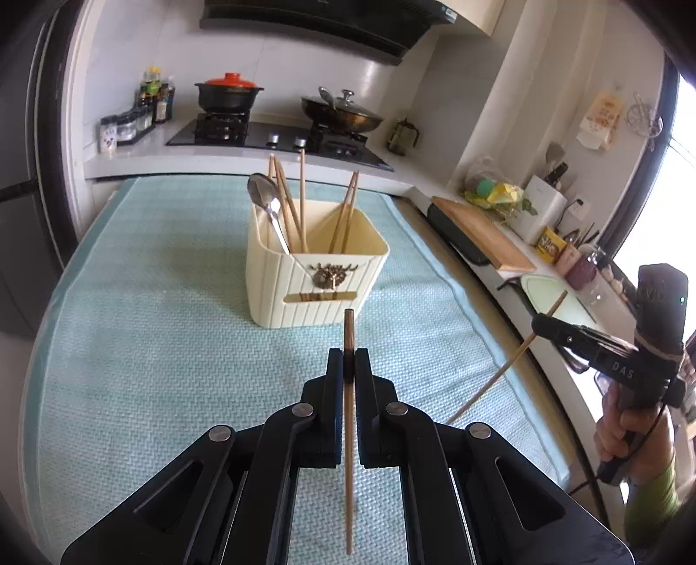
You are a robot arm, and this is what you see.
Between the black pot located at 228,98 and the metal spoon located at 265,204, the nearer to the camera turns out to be the metal spoon.
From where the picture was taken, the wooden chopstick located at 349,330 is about 0.132 m away.
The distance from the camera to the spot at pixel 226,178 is 0.606 m.
